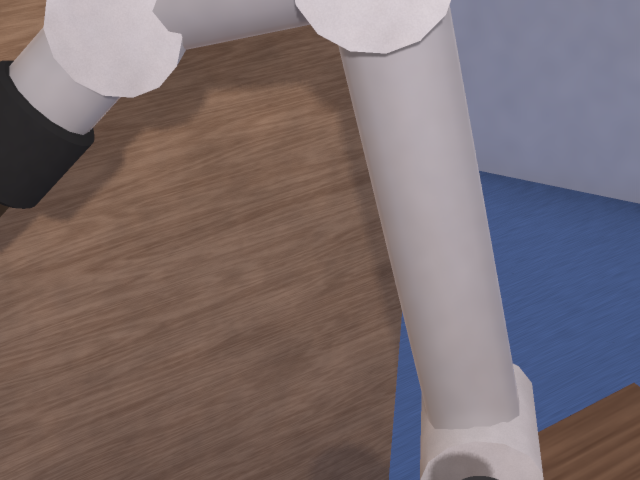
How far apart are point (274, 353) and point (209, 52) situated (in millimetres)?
352

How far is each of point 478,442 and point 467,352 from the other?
5.6 centimetres

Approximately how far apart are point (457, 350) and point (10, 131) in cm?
26.5

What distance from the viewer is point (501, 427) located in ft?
1.852

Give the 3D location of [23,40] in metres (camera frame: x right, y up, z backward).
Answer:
(-0.217, 0.146, -0.728)

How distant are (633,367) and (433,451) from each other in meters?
1.635

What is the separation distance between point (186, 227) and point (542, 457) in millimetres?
367

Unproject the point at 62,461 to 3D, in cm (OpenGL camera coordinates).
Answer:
(-24.4, -21.0, -94.2)

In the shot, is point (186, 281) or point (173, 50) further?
point (186, 281)

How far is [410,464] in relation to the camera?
1.839 meters

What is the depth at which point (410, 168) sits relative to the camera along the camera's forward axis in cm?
47.9

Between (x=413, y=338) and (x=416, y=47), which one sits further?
(x=413, y=338)

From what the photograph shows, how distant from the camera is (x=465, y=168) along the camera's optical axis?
48.9cm

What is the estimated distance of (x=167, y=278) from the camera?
2.984 ft

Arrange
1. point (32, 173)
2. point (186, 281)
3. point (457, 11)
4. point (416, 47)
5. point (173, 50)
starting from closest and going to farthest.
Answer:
1. point (416, 47)
2. point (173, 50)
3. point (32, 173)
4. point (186, 281)
5. point (457, 11)

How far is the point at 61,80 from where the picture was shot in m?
0.522

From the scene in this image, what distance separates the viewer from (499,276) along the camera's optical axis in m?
2.359

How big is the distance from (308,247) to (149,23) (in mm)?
514

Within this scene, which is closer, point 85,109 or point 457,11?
point 85,109

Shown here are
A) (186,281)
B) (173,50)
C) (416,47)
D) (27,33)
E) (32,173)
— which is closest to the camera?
(416,47)

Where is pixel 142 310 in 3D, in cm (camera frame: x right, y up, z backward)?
(-16.3, -6.5, -91.0)

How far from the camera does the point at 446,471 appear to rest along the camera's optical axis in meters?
0.569

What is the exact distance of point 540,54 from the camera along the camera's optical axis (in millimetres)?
2561
